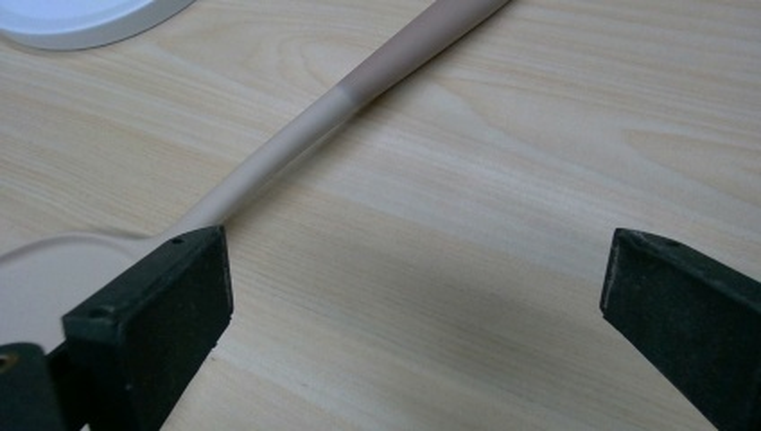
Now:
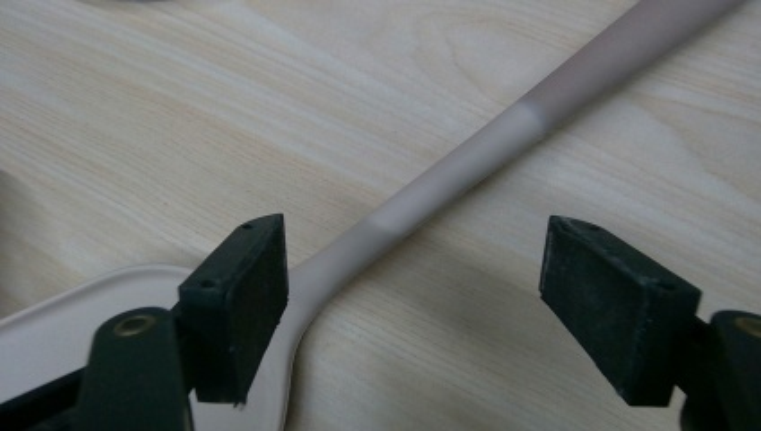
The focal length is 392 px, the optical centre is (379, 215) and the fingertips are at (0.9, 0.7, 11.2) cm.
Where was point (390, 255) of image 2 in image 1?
[260, 212]
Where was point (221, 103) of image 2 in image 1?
[135, 116]
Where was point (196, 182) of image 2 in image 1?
[113, 176]
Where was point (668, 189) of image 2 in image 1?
[461, 140]
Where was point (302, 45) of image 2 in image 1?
[197, 69]
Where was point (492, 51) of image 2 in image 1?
[333, 58]
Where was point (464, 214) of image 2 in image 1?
[318, 177]
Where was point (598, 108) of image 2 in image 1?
[409, 89]
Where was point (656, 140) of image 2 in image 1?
[451, 107]
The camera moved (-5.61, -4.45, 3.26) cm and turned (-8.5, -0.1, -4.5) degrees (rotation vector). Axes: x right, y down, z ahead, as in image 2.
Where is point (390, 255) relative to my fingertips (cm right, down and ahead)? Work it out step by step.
Match in image 1: (260, 212)
Lens distortion: small
With the camera's turn undone = (260, 212) rotated by (8.5, 0.1, 4.5) degrees = (262, 144)
Shift in x = 262 - 390 = -128 px
Pixels from centre = 262 - 379 = -117 px
Depth = (focal length * move right - pixels from centre * move ahead) / shift = (392 * (-5.61) - (-117) * 3.26) / (-128) = (-2199.12 - (-381.42)) / (-128) = -1817.7 / (-128) = 14.2 cm
Right of the camera = (x - centre x) * depth / focal length = (390 - 379) * 14.2 / 392 = 0.4 cm
Down from the camera = (y - centre y) * depth / focal length = (255 - 215) * 14.2 / 392 = 1.4 cm
Offset = (right, down, depth) - fingertips = (0.4, 1.4, 14.2) - (0.9, 0.7, 11.2) = (-0.5, 0.7, 3.0) cm
Between the fingers? no
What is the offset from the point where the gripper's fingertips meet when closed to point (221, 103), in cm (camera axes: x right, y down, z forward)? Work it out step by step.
Match in image 1: (135, 116)
Lens distortion: small
With the camera's turn undone = (135, 116) rotated by (8.5, 0.1, 4.5) degrees = (134, 31)
Shift in x = 134 - 221 = -87 px
Pixels from centre = 134 - 379 = -245 px
Depth = (focal length * move right - pixels from centre * move ahead) / shift = (392 * (-5.61) - (-245) * 3.26) / (-87) = (-2199.12 - (-798.7)) / (-87) = -1400.42 / (-87) = 16.1 cm
Right of the camera = (x - centre x) * depth / focal length = (221 - 379) * 16.1 / 392 = -6.5 cm
Down from the camera = (y - centre y) * depth / focal length = (103 - 215) * 16.1 / 392 = -4.6 cm
Offset = (right, down, depth) - fingertips = (-6.5, -4.6, 16.1) - (0.9, 0.7, 11.2) = (-7.4, -5.3, 4.9) cm
Between the fingers? no
